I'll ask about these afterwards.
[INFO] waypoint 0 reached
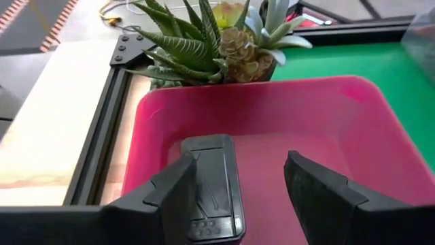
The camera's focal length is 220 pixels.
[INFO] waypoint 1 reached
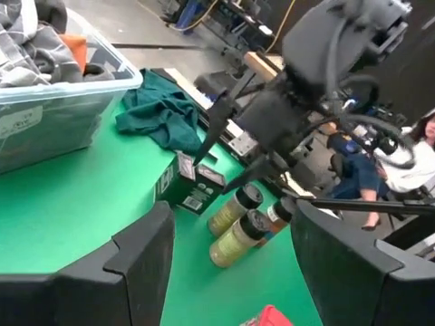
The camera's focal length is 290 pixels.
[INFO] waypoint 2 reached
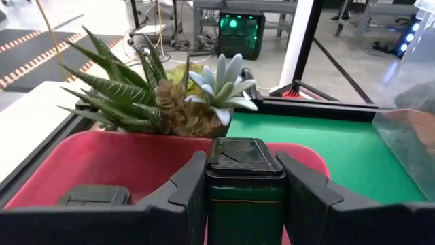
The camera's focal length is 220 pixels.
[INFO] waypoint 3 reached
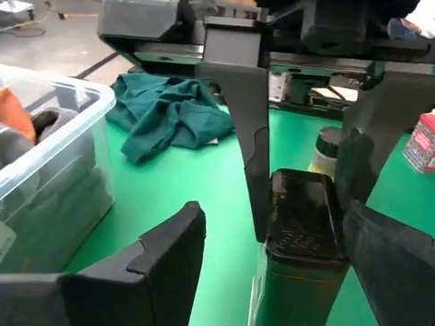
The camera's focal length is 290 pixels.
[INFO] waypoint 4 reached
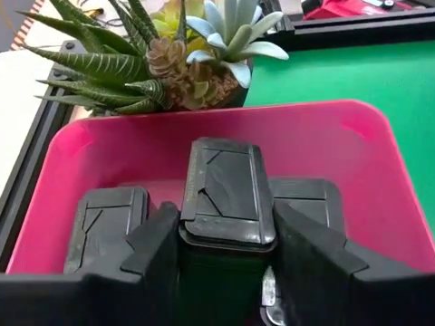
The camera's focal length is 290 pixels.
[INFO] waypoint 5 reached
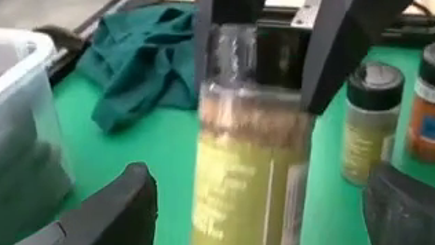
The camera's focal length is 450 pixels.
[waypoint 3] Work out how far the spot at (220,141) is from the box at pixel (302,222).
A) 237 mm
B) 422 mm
B
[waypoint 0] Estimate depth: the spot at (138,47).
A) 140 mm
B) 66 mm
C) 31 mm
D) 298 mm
D
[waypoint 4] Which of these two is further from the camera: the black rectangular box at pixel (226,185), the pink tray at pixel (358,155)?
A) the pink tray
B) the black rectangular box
A
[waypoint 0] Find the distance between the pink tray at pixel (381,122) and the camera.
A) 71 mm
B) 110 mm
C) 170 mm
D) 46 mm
C
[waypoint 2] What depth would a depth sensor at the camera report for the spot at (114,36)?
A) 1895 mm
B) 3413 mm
B
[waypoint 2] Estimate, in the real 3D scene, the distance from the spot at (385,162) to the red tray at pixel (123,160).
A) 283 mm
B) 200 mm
A
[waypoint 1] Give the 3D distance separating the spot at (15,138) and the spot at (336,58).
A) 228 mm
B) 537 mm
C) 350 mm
C
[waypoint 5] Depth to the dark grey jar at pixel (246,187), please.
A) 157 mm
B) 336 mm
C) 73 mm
A
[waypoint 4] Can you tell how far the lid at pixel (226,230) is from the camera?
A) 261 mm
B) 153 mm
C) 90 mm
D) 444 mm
C
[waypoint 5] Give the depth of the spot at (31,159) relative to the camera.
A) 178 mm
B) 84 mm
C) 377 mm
C
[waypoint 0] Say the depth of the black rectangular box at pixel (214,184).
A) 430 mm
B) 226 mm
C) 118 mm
C
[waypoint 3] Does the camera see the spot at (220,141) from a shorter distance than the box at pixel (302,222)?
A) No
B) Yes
A
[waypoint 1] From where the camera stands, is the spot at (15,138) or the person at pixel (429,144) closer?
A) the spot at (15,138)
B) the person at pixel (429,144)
A
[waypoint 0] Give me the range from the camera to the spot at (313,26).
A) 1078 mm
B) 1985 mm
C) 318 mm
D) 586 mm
C
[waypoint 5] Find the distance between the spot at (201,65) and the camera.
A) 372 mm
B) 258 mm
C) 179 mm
C
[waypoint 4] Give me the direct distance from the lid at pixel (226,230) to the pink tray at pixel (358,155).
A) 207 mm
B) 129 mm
B
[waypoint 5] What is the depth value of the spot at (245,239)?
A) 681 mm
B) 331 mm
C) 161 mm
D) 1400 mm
C
